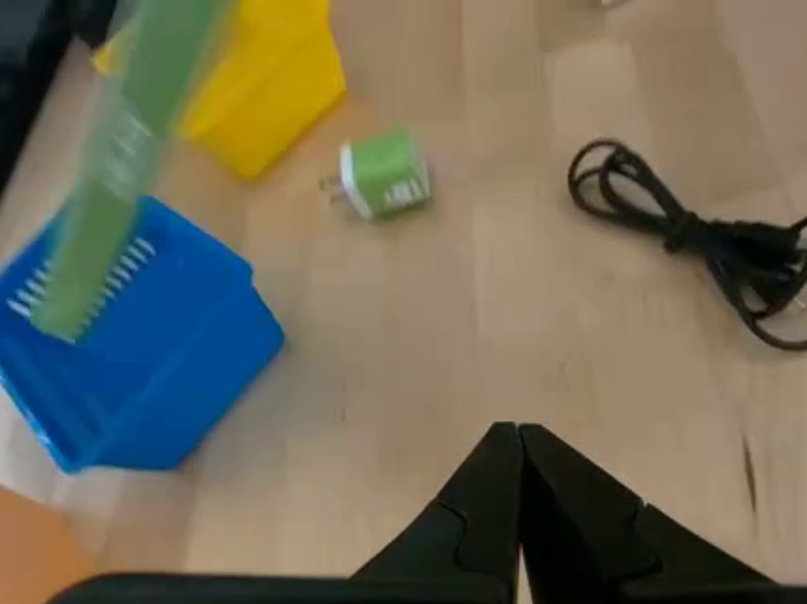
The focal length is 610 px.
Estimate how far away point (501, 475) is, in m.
0.081
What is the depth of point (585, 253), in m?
0.280
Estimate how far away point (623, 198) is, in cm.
28.8
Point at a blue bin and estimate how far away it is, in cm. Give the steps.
Location: (200, 349)
Edges: (33, 426), (215, 240)
Span in the image = √((215 − 33)² + (426 − 240)²) = 260 px
Physical span ≈ 11.0 cm
Distance from the camera = focal length × physical span / span in the image = 610 × 11.0 / 260 = 25.8 cm
